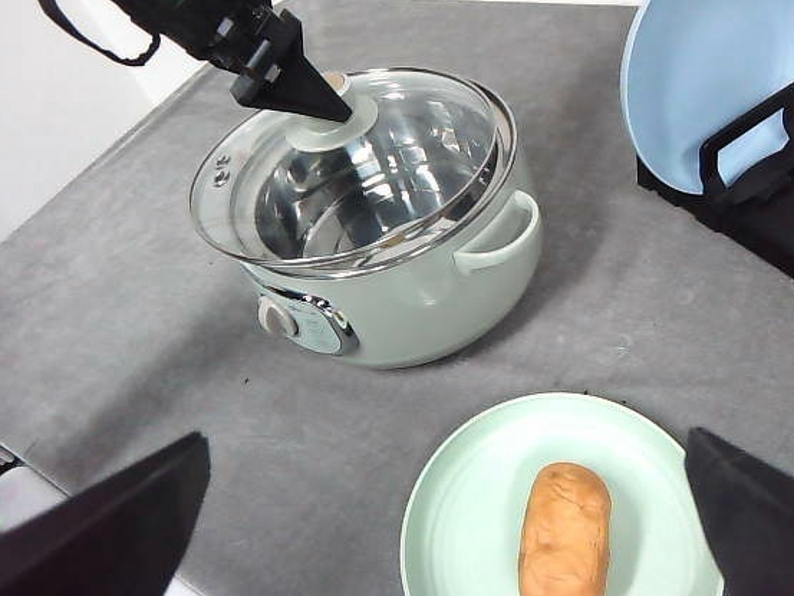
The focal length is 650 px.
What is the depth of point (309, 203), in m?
0.57
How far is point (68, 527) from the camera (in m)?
0.09
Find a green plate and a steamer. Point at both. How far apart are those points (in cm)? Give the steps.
Green plate: pixel (450, 526), depth ≈ 44.5 cm
Steamer: pixel (407, 289), depth ≈ 45.5 cm
Gap in the image plane ≈ 16.5 cm
Depth gap = 45.5 - 44.5 = 1.0 cm
Total distance = √(gap in the image plane² + depth gap²) = √(16.5² + 1.0²) = 16.5 cm
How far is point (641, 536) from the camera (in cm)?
41.3
